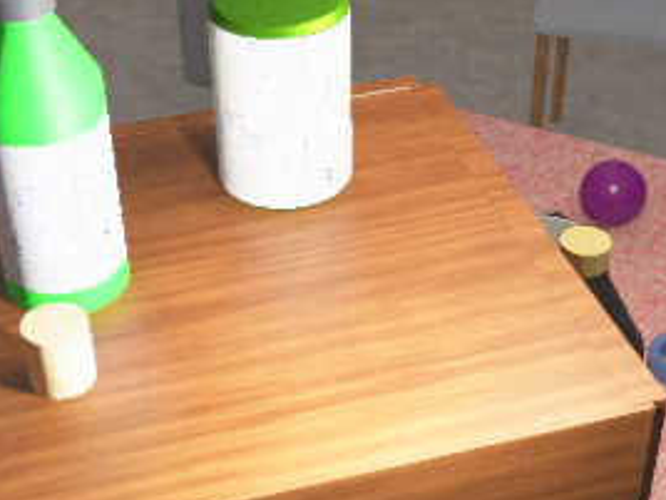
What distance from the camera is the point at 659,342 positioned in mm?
1183

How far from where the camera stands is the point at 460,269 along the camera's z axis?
27.33 inches

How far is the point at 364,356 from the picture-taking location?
2.101 feet

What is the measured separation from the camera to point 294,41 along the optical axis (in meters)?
0.675

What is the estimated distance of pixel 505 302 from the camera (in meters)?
0.672

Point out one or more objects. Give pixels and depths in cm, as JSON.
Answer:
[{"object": "ball", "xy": [612, 192], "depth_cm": 131.0}, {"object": "cylinder", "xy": [58, 349], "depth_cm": 60.2}, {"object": "can", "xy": [282, 88], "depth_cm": 69.0}]

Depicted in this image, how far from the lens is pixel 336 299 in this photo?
676 mm

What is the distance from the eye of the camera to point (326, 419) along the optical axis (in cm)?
60.6

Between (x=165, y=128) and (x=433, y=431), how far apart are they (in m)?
0.300

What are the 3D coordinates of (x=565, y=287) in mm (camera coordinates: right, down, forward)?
(116, 19, 680)

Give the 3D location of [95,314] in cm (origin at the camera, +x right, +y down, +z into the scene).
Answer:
(-11.8, 3.2, 66.9)

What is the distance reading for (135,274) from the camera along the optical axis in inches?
27.35
